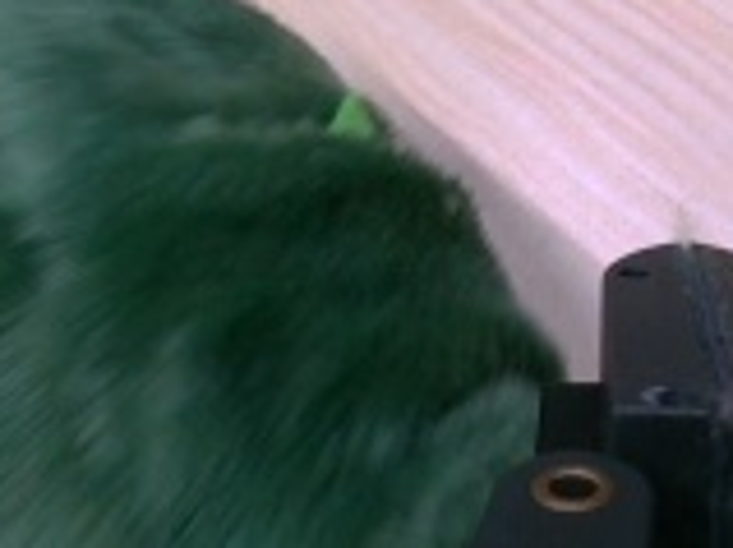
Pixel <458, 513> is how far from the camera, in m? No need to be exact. roughly 0.09 m
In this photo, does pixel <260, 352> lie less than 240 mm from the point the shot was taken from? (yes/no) yes
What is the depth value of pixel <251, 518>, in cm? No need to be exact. roughly 9 cm
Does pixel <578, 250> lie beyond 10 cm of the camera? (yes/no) yes
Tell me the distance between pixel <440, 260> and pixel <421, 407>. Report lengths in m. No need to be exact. roughly 0.03 m
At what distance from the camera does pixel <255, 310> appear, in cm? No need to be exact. roughly 13 cm
